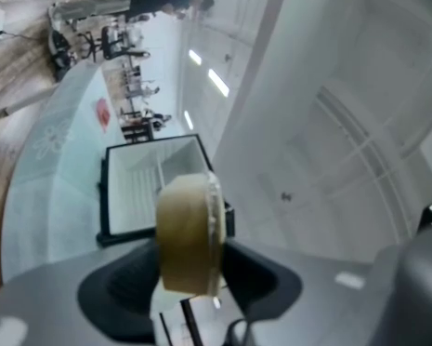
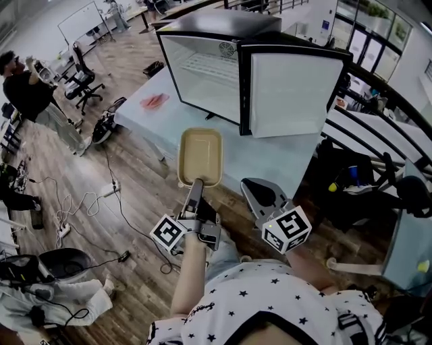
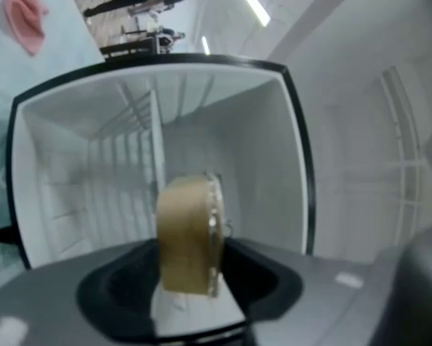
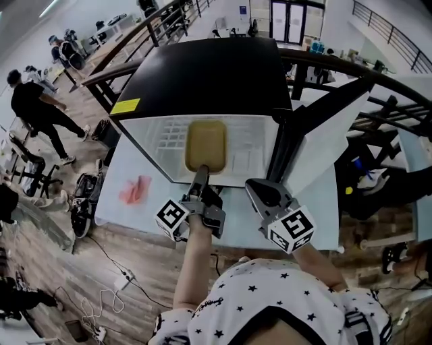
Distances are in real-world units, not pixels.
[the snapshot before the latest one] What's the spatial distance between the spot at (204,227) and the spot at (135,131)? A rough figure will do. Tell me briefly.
Close to 31 cm.

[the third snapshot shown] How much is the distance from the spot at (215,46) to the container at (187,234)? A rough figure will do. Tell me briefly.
Just about 469 cm.

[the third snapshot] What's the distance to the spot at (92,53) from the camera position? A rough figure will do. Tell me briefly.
Approximately 30 cm.

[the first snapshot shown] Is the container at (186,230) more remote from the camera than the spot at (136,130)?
Nope.

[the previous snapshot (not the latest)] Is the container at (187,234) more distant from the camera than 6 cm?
Yep.

